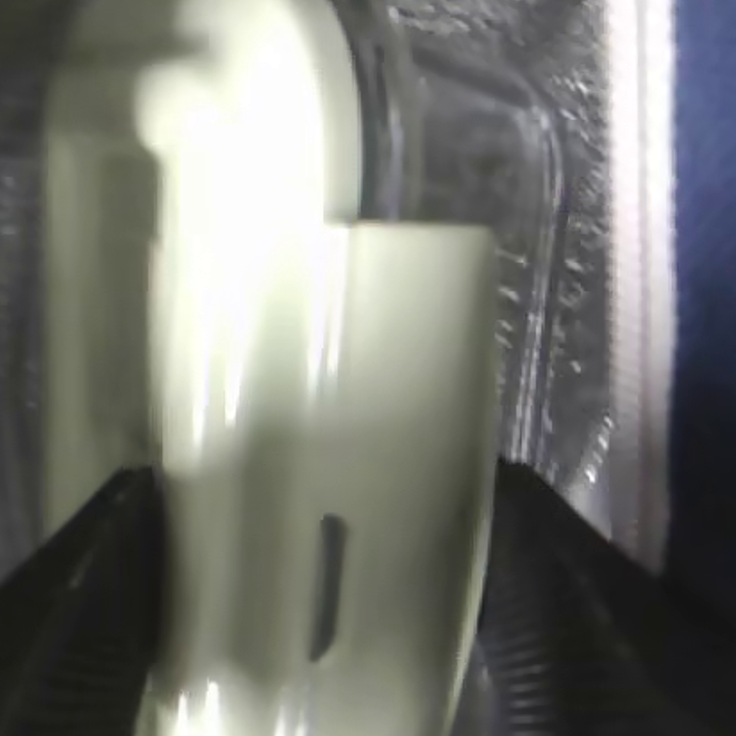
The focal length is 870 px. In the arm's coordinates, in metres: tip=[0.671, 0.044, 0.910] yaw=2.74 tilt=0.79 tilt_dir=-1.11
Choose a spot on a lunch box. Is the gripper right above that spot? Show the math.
Lunch box: at (272, 306)
Going straight down, the gripper lands at: (319, 529)
Gap right in the image ≈ 0.012 m (measured in the arm's xy plane; from this camera angle, the point appears left of the landing spot)
Gap up in the image ≈ 0.029 m
Image right, in the arm's axes = (cos(yaw), sin(yaw)) = (cos(2.74), sin(2.74)) = (-0.920, 0.391)
Image up, in the arm's axes = (-sin(yaw), cos(yaw)) = (-0.391, -0.920)
Move = gap right × image right + gap up × image up = 0.012 × (-0.920, 0.391) + 0.029 × (-0.391, -0.920) = (-0.022, -0.022) m
Target = tip + move = (0.671, 0.044) + (-0.022, -0.022) = (0.649, 0.022) m
Distance to move = √((-0.022)² + (-0.022)²) = 0.031 m
Lined up (within 0.02 m)? 0.031 ≥ 0.02, so no
